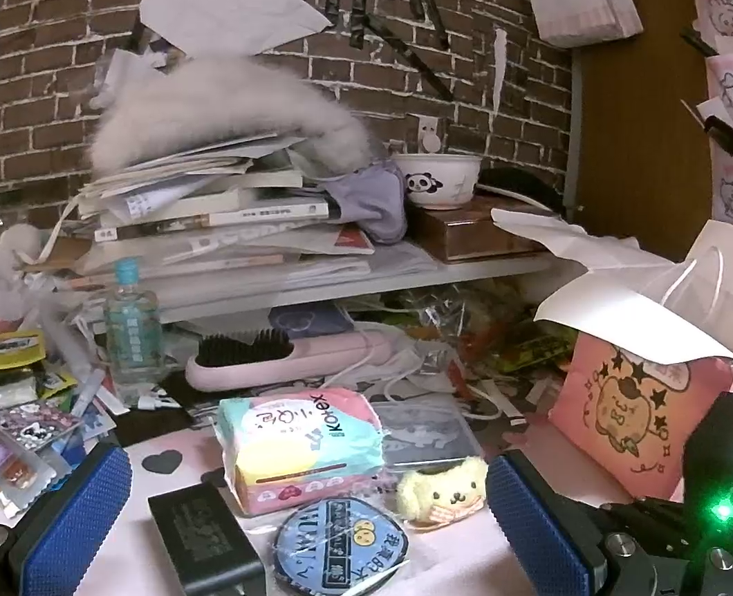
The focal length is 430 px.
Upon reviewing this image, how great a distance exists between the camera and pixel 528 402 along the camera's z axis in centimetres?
38.0

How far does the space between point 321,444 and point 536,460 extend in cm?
18.4

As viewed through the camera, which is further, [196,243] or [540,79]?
[540,79]

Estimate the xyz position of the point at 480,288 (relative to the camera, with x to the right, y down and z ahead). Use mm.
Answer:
(146, -13, 534)

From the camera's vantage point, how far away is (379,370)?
0.39 m

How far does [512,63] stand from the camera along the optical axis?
0.76 m

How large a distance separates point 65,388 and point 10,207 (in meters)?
0.33

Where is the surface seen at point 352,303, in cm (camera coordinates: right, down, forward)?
(-1.6, 0.6, 49.0)

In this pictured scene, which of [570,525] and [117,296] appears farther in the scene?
[117,296]

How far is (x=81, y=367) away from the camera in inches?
13.03

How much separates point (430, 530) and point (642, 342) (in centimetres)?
16.3

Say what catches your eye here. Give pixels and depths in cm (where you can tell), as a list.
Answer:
- yellow plush dog [444, 489]: 23.6 cm
- pastel tissue pack [301, 443]: 22.1 cm
- pink cartoon paper bag [637, 410]: 25.4 cm
- pink hairbrush [276, 356]: 35.8 cm
- plastic sleeve [339, 547]: 19.2 cm
- water bottle [131, 326]

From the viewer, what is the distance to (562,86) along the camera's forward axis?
2.641 ft

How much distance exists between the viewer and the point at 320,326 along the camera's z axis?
425 millimetres

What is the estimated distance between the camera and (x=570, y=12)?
602mm

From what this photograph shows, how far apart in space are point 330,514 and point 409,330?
270 mm

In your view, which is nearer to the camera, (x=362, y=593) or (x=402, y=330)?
(x=362, y=593)

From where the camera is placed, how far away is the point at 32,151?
533 mm
